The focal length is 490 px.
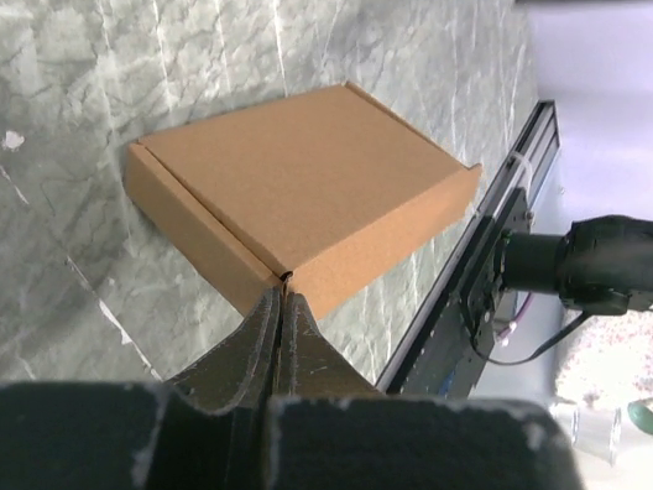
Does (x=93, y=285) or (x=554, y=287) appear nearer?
(x=93, y=285)

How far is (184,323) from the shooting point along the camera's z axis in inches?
8.46

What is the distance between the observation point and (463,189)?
0.752 ft

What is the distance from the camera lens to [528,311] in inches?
25.63

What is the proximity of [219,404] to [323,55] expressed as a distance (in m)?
0.252

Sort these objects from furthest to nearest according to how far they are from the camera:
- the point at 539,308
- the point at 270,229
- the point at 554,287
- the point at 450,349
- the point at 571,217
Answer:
the point at 571,217, the point at 539,308, the point at 554,287, the point at 450,349, the point at 270,229

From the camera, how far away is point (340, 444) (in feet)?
0.103

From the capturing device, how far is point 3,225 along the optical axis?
153 millimetres

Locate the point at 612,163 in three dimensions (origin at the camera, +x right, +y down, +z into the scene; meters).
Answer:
(0.408, -0.116, 0.703)

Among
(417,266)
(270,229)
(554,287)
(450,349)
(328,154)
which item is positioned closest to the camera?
(270,229)

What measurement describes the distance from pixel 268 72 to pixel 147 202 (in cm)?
10.6

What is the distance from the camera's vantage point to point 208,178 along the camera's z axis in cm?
17.0

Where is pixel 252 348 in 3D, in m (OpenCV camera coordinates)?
(-0.015, 0.020, 0.095)

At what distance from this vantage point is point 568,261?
18.43 inches

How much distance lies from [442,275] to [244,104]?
10.45 inches

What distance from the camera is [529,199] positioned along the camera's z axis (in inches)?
24.72

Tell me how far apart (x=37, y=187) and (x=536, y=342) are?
0.683 m

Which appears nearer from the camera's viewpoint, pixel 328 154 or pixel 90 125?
pixel 90 125

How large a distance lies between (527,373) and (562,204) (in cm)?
27.8

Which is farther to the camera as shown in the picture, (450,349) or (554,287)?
(554,287)

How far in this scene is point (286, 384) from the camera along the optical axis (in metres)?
0.079

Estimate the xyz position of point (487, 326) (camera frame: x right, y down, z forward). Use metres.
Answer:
(0.167, 0.084, 0.510)

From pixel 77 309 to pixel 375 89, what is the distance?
0.235 metres
